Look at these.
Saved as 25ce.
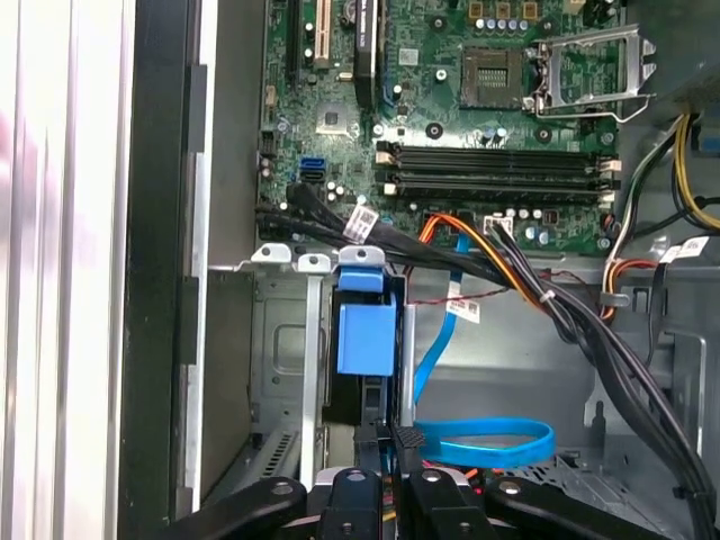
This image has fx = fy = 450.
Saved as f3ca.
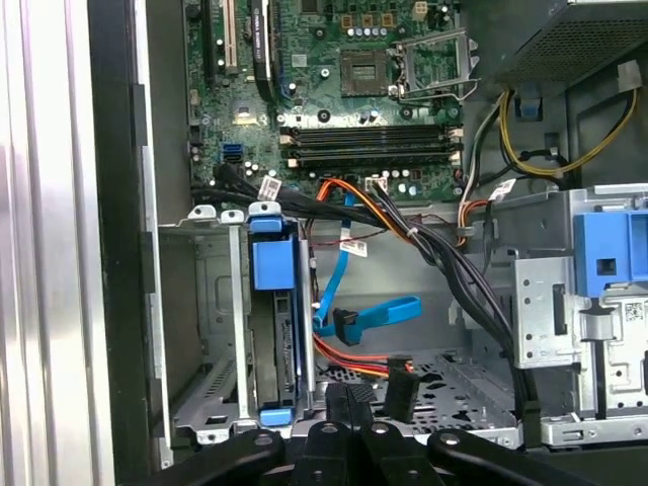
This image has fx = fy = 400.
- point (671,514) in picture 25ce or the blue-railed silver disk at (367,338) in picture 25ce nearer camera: The blue-railed silver disk at (367,338) in picture 25ce
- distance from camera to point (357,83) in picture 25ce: 9.9 inches
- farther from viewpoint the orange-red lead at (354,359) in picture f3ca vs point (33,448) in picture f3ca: Point (33,448) in picture f3ca
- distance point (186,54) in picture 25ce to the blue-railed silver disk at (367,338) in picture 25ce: 4.7 inches
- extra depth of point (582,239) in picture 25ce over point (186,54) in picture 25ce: 5.9 inches
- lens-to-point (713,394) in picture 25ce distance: 8.2 inches
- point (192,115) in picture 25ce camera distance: 6.2 inches
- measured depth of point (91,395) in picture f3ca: 14.8 inches
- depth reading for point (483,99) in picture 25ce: 12.0 inches
